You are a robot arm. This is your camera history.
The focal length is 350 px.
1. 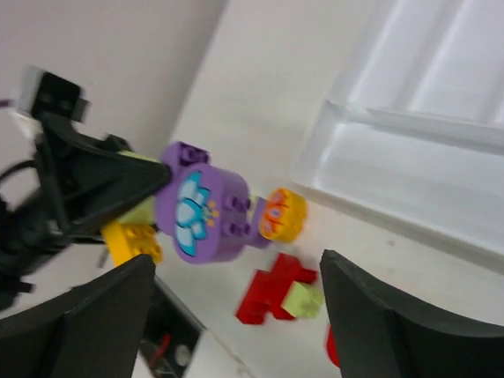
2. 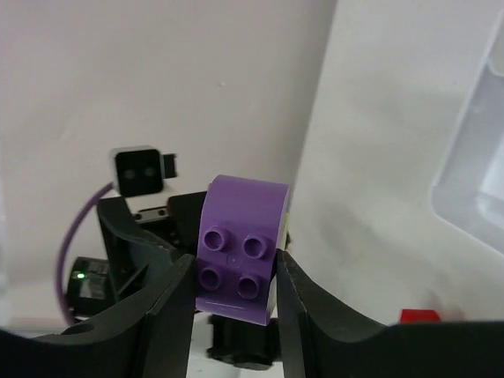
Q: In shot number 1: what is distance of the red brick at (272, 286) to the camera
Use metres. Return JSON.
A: {"estimate_m": 0.384}
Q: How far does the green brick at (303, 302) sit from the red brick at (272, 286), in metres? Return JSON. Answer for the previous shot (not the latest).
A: {"estimate_m": 0.042}
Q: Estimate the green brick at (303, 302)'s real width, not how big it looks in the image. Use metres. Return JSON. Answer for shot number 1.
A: {"estimate_m": 0.041}
